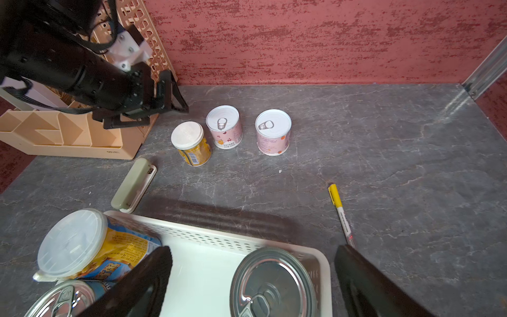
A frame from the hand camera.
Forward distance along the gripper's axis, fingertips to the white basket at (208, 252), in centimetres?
14.1cm
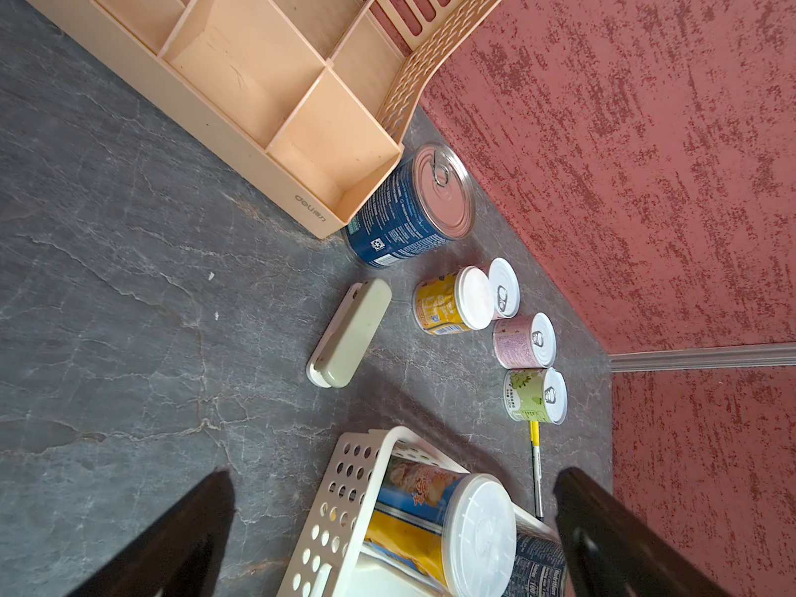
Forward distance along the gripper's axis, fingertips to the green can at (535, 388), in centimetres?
30.6cm
